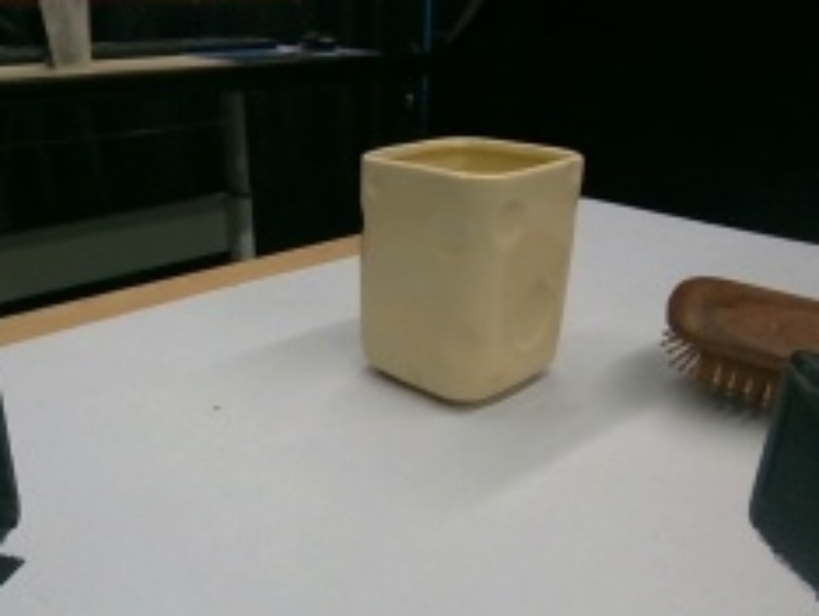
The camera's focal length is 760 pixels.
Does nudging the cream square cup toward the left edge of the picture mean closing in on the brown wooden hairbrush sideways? no
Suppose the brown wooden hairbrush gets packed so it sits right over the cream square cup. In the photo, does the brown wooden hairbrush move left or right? left
